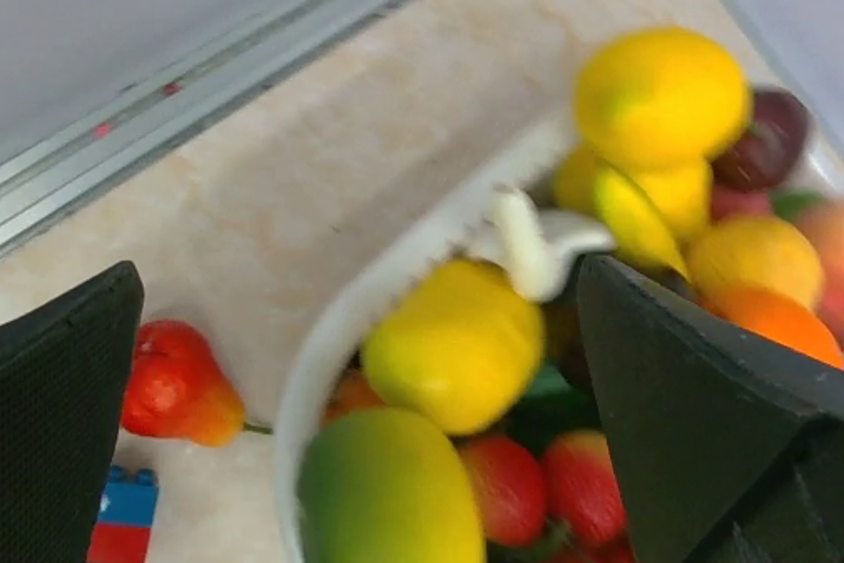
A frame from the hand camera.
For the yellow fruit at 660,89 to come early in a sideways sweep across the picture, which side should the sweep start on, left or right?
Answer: Right.
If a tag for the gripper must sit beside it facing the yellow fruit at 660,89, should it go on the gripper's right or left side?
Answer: Right.
